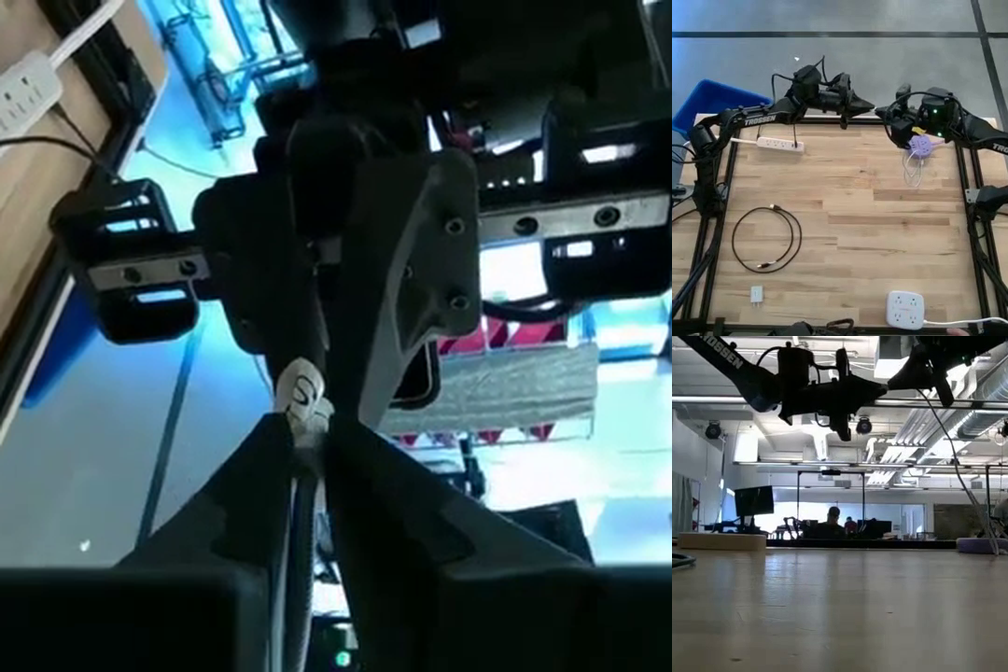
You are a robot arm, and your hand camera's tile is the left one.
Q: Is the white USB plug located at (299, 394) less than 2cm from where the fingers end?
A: Yes
